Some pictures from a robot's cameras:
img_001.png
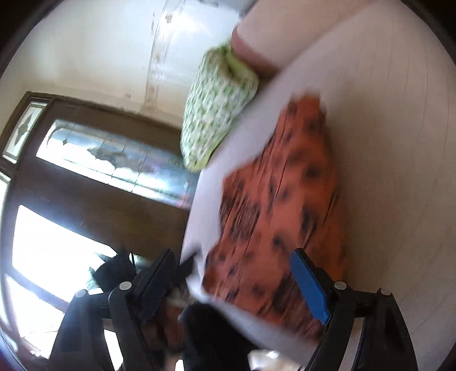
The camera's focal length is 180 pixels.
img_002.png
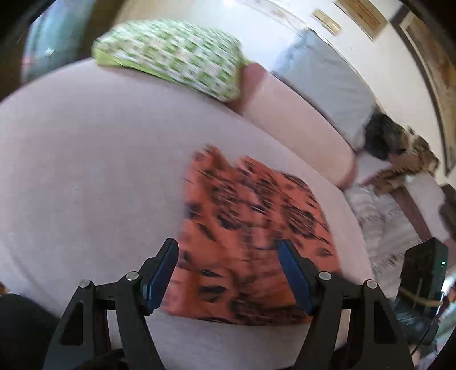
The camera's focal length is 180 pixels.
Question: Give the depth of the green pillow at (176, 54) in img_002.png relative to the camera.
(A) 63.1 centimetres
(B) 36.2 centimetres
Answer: B

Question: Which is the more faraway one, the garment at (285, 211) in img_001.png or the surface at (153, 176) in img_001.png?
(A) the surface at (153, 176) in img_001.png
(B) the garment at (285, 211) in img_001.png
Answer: A

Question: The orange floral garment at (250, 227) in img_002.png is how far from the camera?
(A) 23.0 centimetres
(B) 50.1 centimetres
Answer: A

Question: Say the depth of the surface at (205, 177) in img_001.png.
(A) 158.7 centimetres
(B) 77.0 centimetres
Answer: B

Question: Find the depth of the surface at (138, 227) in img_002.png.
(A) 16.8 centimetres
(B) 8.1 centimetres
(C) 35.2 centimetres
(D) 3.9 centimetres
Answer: A

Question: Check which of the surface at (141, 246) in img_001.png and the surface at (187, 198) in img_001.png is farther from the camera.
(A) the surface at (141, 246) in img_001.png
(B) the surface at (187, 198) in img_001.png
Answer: B

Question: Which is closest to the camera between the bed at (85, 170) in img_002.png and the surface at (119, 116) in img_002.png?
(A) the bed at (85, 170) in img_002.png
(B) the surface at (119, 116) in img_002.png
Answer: A

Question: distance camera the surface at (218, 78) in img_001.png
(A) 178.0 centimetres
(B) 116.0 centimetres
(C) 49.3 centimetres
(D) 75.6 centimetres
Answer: C

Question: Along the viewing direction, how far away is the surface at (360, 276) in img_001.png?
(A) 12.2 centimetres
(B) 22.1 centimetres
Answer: A

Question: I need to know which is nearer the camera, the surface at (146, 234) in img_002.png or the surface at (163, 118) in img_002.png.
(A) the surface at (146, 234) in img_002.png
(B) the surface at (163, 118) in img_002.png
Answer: A

